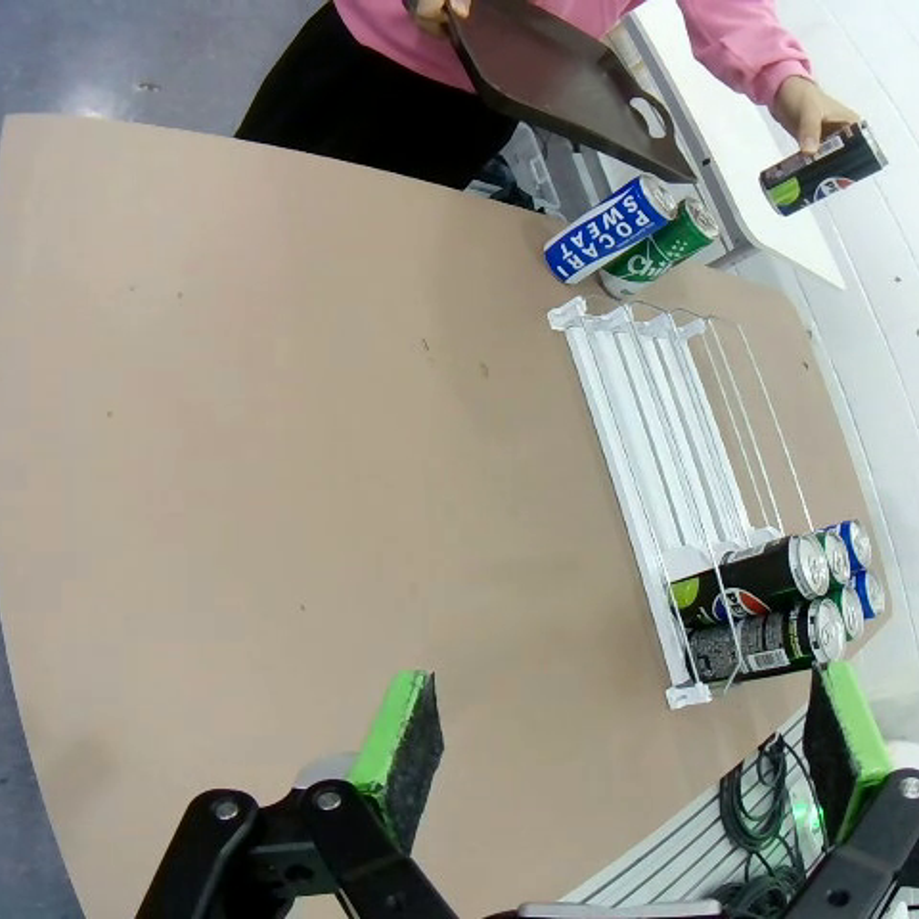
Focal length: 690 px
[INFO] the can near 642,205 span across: 5.0 centimeters
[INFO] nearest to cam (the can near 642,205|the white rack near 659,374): the can
